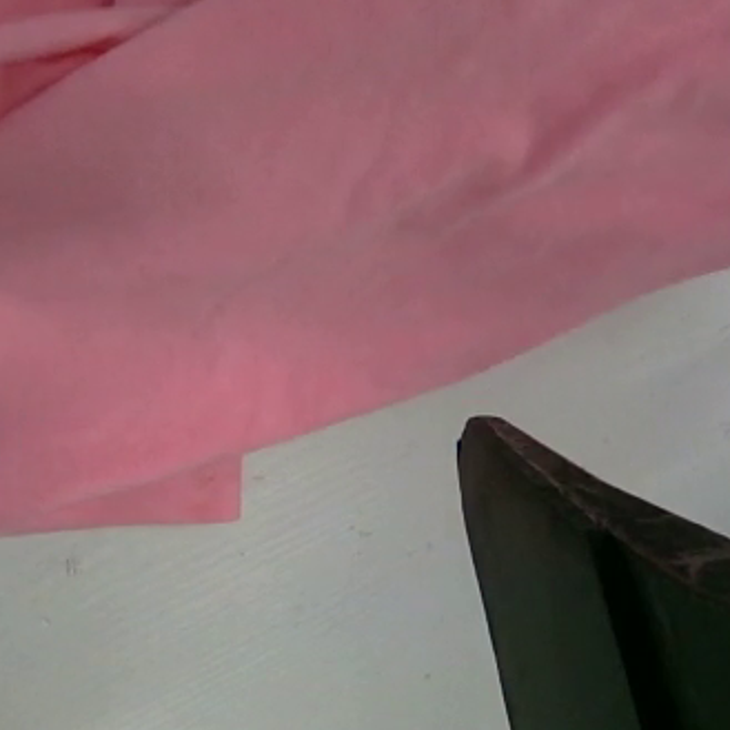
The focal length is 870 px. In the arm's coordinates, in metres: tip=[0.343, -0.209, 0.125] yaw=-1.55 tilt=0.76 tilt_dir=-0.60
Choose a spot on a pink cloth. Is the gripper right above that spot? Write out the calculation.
Pink cloth: pixel (427, 78)
Spot straight below the gripper: (46, 301)
Offset right in the image: about 0.085 m
Offset up in the image: about 0.058 m
Image right, in the arm's axes = (cos(yaw), sin(yaw)) = (cos(-1.55), sin(-1.55)) = (0.021, -1.000)
Image up, in the arm's axes = (-sin(yaw), cos(yaw)) = (1.000, 0.021)
Move = offset right * image right + offset up * image up = 0.085 * (0.021, -1.000) + 0.058 * (1.000, 0.021) = (0.060, -0.084) m
Target = tip + move = (0.343, -0.209) + (0.060, -0.084) = (0.403, -0.293) m
Length of the move = sqrt(0.060^2 + (-0.084)^2) = 0.103 m
Lined up (within 0.02 m)? 0.103 >= 0.02, so no
